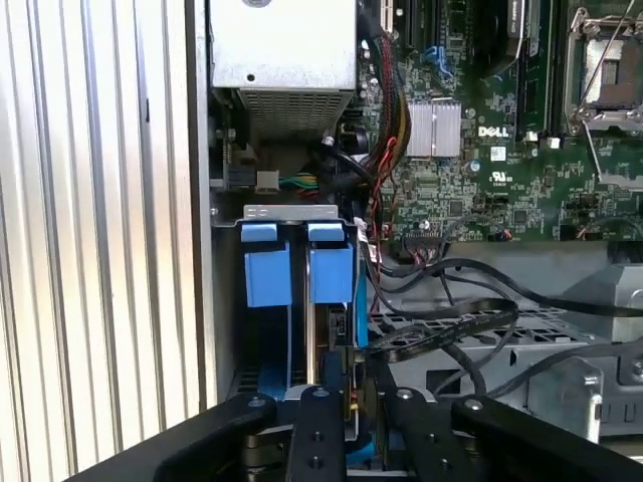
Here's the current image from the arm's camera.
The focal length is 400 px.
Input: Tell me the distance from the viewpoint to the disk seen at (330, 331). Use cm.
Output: 19.9
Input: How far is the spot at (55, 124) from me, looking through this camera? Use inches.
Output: 12.4
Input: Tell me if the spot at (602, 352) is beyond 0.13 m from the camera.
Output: yes
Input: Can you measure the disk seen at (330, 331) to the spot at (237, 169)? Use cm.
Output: 9.3
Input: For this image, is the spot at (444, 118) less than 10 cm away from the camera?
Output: no
